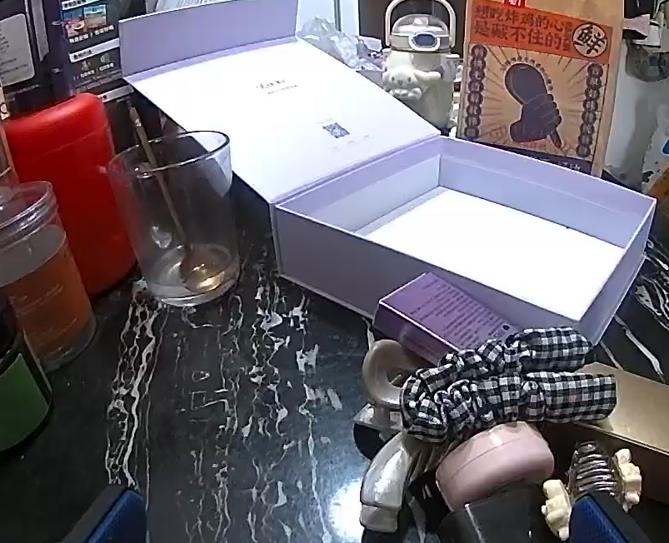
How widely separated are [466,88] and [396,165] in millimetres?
115

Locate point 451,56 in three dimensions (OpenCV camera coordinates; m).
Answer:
(0.155, -0.298, 0.644)

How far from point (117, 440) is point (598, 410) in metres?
0.246

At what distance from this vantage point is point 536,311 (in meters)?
0.247

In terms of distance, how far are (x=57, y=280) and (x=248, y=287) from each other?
0.465ft

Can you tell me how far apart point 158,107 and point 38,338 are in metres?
0.220

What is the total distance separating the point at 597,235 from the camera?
414 mm

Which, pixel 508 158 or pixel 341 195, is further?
pixel 508 158

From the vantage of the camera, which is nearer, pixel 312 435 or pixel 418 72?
pixel 312 435

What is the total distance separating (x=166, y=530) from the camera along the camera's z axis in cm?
20.7

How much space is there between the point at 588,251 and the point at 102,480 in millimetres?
398

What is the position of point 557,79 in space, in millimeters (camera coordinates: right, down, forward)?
(210, -191, 436)

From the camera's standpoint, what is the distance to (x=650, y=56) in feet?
5.823

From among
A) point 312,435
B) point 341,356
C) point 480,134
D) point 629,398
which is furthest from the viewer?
point 480,134

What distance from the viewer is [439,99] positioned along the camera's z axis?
65.4 cm

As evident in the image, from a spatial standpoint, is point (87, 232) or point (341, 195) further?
point (341, 195)

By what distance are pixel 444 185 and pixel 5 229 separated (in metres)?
0.402

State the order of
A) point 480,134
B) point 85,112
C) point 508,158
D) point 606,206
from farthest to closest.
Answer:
point 480,134
point 508,158
point 606,206
point 85,112

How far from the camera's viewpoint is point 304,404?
0.274m

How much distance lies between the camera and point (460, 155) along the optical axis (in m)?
0.487

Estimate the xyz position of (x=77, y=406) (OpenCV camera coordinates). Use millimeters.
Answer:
(-160, 79, 279)

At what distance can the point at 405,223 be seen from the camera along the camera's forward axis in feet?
1.468

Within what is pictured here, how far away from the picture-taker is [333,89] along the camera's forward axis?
1.609 ft
